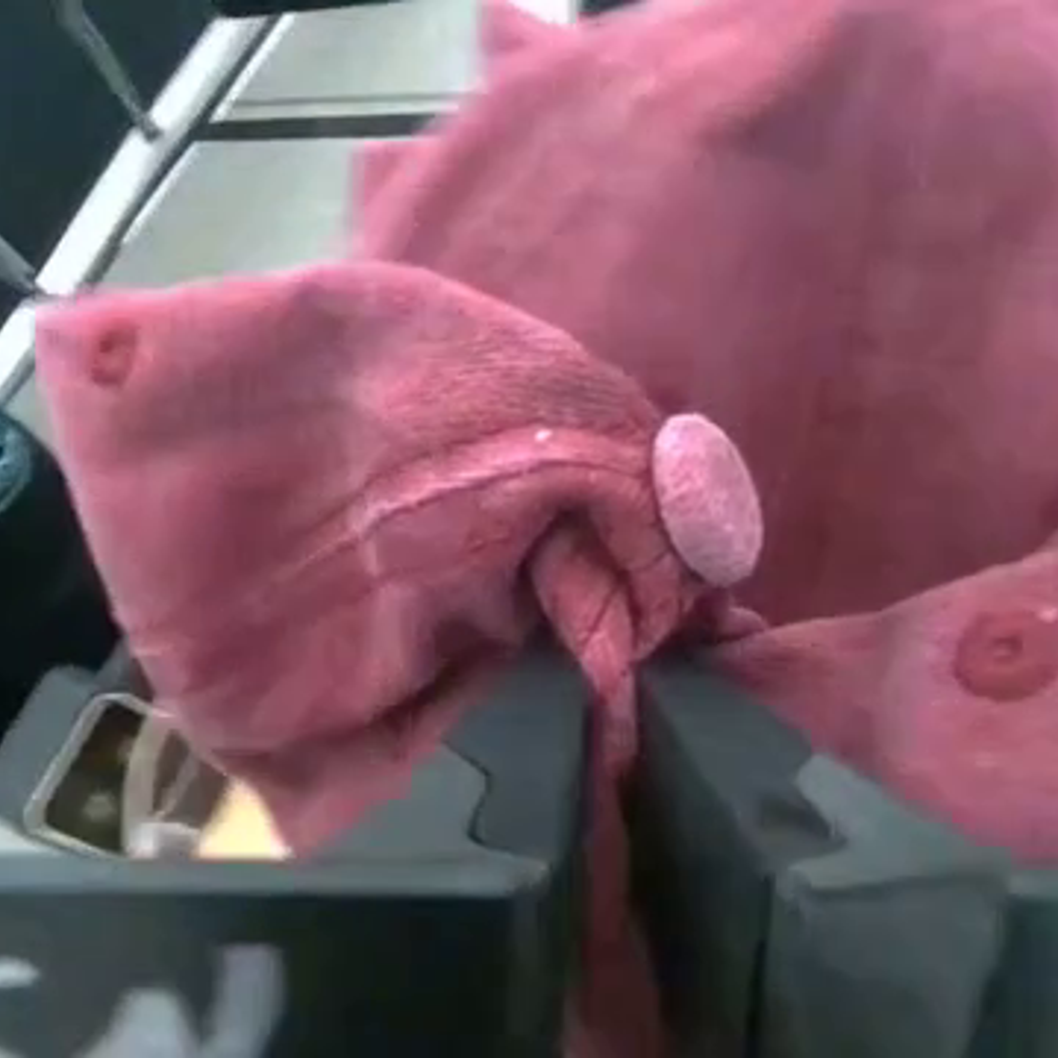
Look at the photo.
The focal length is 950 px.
If you rotated the image a half turn, which side of the maroon hat would the small cloth-covered button at (x=706, y=498) be on, right or left?
left
If the image were flipped left-to-right, on which side of the small cloth-covered button at (x=706, y=498) would the maroon hat be, right or left?
right
